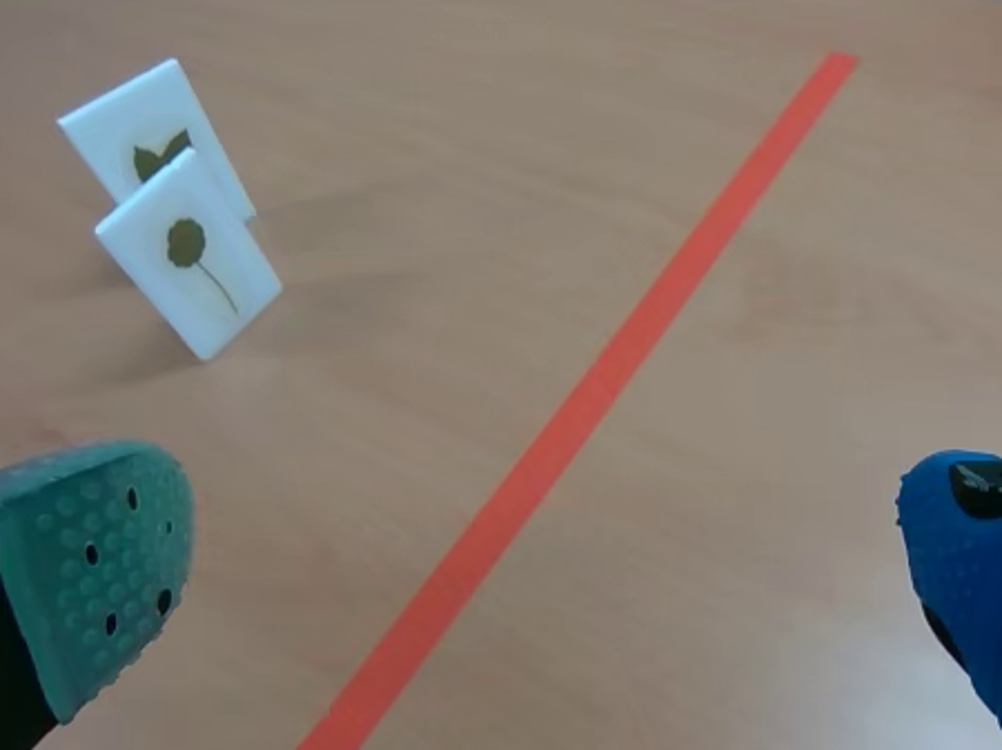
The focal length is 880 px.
[INFO] the card near <177, 237> grasp width: 5.7 centimetres
[INFO] the card near <177, 237> z distance from camera: 38.7 centimetres
